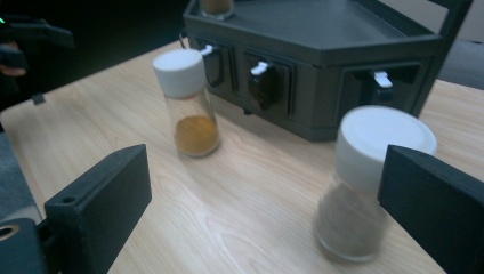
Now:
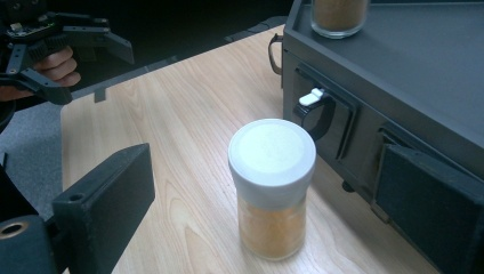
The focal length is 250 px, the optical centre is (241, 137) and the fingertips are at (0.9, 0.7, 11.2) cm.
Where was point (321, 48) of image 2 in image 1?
[207, 20]
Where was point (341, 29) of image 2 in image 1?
[220, 11]
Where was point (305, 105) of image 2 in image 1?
[203, 55]
